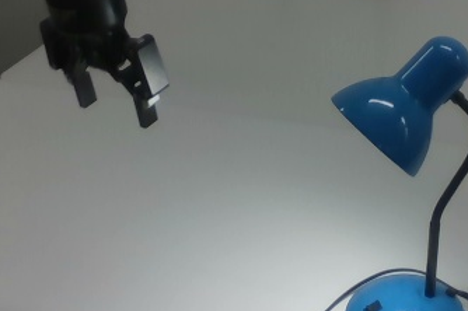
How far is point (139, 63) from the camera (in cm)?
82.3
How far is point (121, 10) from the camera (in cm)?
83.1
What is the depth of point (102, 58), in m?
0.845
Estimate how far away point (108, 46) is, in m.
0.840
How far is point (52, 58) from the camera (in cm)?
91.1
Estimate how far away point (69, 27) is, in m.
0.818
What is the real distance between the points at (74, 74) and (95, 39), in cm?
8.1
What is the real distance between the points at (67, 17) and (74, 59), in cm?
7.5
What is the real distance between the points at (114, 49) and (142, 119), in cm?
8.1
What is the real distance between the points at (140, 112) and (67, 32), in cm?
11.0
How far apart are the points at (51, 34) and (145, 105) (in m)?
0.128
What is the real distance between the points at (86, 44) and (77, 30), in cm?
4.4
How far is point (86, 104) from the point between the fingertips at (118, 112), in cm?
4.4
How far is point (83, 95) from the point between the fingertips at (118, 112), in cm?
4.6
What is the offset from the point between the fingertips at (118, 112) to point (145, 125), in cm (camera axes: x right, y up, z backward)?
3.3, -1.5, 3.4
